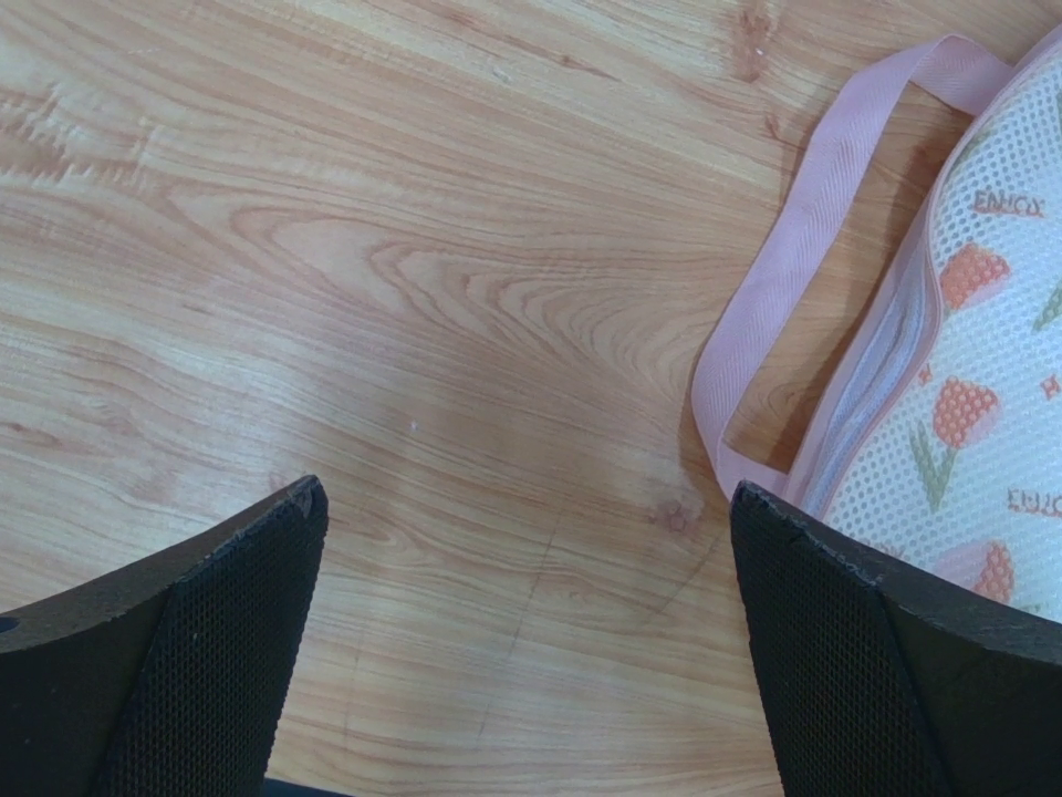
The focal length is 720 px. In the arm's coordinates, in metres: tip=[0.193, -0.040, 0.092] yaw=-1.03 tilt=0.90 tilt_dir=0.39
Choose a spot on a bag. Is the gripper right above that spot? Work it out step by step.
Bag: pixel (1013, 449)
Where the gripper would land: (479, 466)
Offset right in the picture ≈ 0.158 m
Offset up in the picture ≈ 0.007 m
Picture right, in the arm's axes = (cos(yaw), sin(yaw)) = (cos(-1.03), sin(-1.03)) = (0.515, -0.857)
Picture up, in the arm's axes = (-sin(yaw), cos(yaw)) = (0.857, 0.515)
Move = offset right * picture right + offset up * picture up = 0.158 * (0.515, -0.857) + 0.007 * (0.857, 0.515) = (0.087, -0.132) m
Goal = tip + move = (0.193, -0.040) + (0.087, -0.132) = (0.280, -0.172) m
Length of the move = sqrt(0.087^2 + (-0.132)^2) = 0.158 m
Lined up (within 0.02 m)? 0.158 >= 0.02, so no
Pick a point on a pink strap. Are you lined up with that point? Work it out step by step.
Pink strap: pixel (945, 64)
Where the gripper would land: (479, 466)
Offset right in the picture ≈ 0.171 m
Offset up in the picture ≈ 0.149 m
Picture right, in the arm's axes = (cos(yaw), sin(yaw)) = (cos(-1.03), sin(-1.03)) = (0.515, -0.857)
Picture up, in the arm's axes = (-sin(yaw), cos(yaw)) = (0.857, 0.515)
Move = offset right * picture right + offset up * picture up = 0.171 * (0.515, -0.857) + 0.149 * (0.857, 0.515) = (0.216, -0.070) m
Goal = tip + move = (0.193, -0.040) + (0.216, -0.070) = (0.409, -0.110) m
Length of the move = sqrt(0.216^2 + (-0.070)^2) = 0.227 m
Lined up (within 0.02 m)? 0.227 >= 0.02, so no
